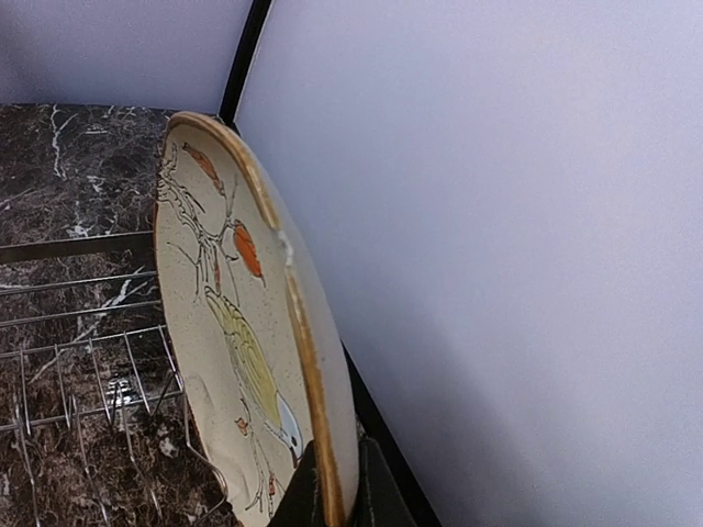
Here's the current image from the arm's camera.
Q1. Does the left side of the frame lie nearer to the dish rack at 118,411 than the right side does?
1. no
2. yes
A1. 2

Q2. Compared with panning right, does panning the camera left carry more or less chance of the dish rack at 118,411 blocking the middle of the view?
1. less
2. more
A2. 2

